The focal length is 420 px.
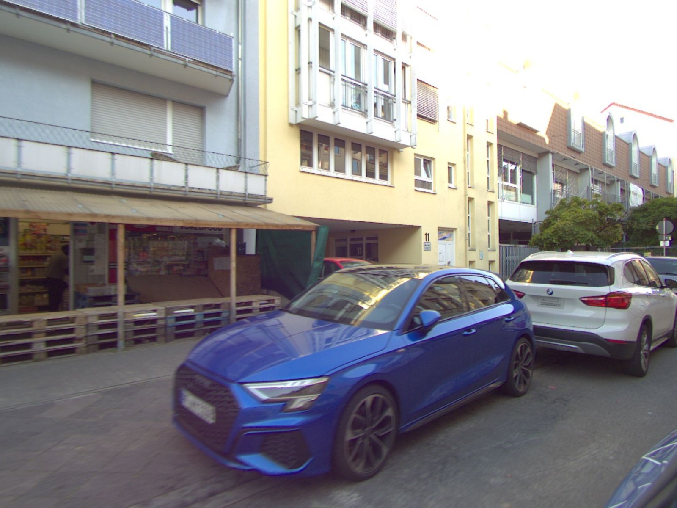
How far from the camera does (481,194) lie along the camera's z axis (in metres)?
20.0

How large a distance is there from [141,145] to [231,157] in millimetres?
2224

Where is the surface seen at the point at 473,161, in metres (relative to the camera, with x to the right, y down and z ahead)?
(6.25, -4.14, 19.79)

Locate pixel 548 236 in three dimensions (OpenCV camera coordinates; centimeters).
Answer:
(838, -68, 1720)

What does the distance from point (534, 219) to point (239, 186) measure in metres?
21.5

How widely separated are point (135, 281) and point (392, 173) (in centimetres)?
983

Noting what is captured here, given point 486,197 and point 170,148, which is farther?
point 486,197

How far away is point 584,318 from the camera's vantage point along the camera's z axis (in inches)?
220

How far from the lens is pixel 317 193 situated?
1309cm

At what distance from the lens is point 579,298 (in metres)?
5.64

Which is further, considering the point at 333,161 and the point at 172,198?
the point at 333,161

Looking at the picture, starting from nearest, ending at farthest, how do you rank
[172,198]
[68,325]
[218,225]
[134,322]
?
[68,325], [134,322], [218,225], [172,198]

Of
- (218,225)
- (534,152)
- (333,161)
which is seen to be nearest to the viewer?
(218,225)

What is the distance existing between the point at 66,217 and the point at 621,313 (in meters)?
7.57

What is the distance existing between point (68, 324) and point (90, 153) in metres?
3.54

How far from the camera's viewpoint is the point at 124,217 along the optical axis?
6.49 m

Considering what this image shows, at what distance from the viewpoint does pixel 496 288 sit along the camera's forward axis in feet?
15.8

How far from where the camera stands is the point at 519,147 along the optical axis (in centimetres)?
2471

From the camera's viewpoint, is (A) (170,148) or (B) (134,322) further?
(A) (170,148)

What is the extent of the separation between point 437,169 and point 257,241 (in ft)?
31.8

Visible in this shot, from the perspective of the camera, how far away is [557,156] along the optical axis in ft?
93.5

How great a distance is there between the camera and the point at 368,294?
17.0 feet

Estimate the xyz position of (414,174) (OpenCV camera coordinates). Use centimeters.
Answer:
(297, -298, 1653)
